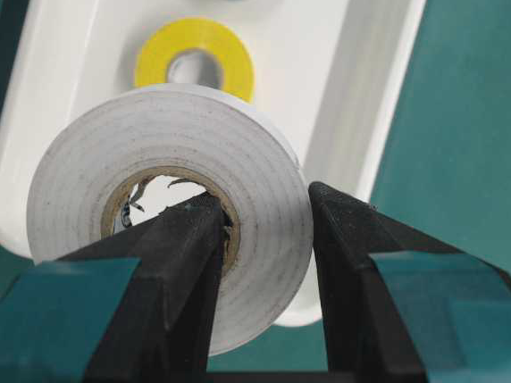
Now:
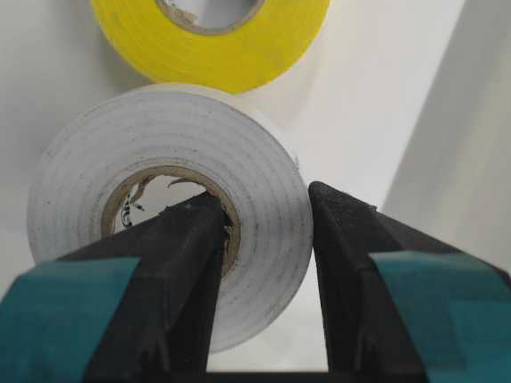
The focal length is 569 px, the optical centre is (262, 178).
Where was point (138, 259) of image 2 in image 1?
on the gripper
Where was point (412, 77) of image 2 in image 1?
[302, 121]
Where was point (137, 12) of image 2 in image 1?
hidden
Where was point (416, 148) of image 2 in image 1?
[308, 158]
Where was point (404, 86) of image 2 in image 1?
[298, 126]
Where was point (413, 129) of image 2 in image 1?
[305, 148]
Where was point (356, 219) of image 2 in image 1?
on the gripper
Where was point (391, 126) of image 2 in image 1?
[294, 147]
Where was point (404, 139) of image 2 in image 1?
[301, 154]
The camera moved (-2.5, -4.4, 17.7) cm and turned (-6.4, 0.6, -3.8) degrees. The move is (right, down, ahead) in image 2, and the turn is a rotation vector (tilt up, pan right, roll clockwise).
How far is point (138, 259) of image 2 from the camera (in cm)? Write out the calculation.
Match in image 1: it moves with the camera, so can't triangulate
Estimated depth: about 9.4 cm
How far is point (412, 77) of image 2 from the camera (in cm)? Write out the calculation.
Match in image 1: (302, 121)
Lens distortion: small
Corrected for the turn = (302, 121) rotated by (6.4, -0.6, 3.8) degrees = (303, 59)
Disparity in x = 303 - 412 = -109 px
Pixels from centre = 303 - 262 = 41 px
Depth = (focal length * move right - pixels from centre * move ahead) / disparity = (569 * (-2.5) - 41 * 17.7) / (-109) = (-1422.5 - 725.7) / (-109) = -2148.2 / (-109) = 19.7 cm
